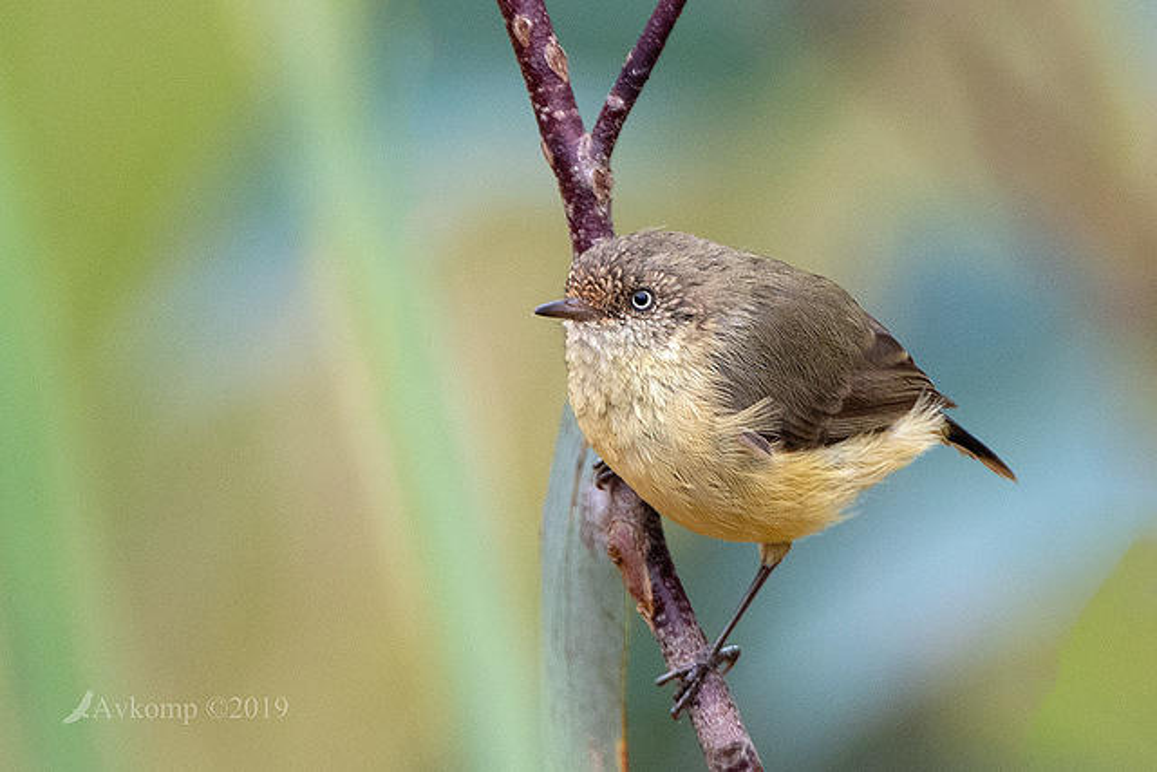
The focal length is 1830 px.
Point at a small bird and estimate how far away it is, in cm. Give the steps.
Location: (738, 396)
Edges: (568, 284), (1013, 476)
Apparent size = sqrt((1013 - 568)^2 + (476 - 284)^2) = 485 px
Real size ≈ 8.0 cm
Distance from the camera = focal length * real size / apparent size = 1830 * 8.0 / 485 = 30.2 cm
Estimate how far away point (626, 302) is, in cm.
29.8
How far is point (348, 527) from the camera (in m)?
0.333
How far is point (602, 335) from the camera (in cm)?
30.0
